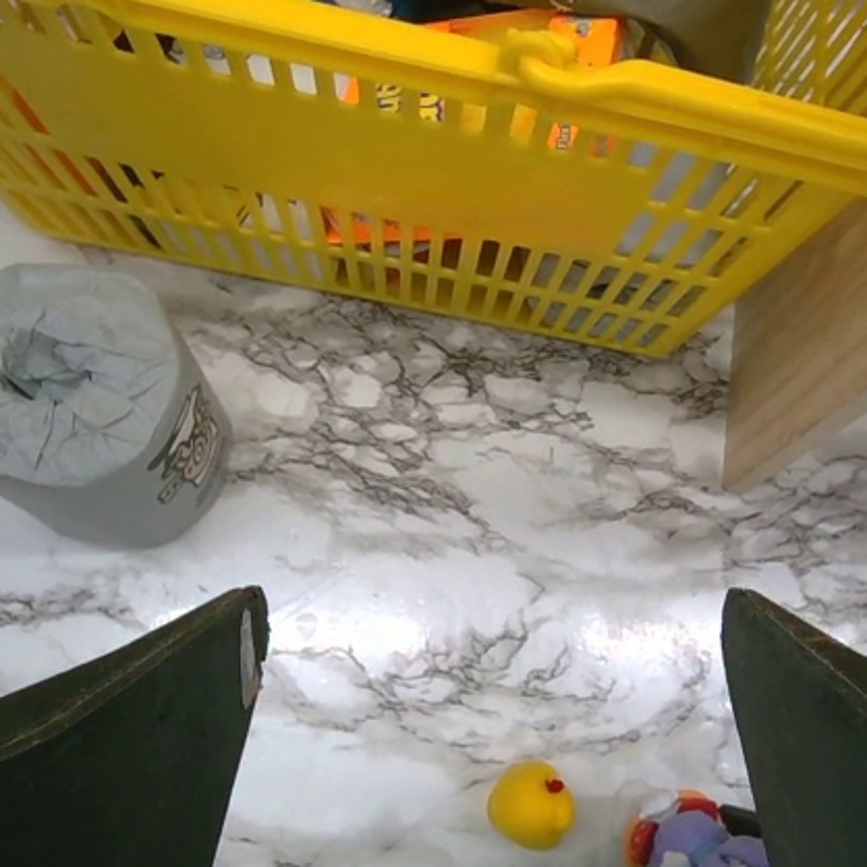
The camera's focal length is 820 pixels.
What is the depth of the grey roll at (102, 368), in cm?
35.5
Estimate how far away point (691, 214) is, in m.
0.337
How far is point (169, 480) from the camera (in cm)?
37.2
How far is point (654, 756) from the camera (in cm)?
44.4
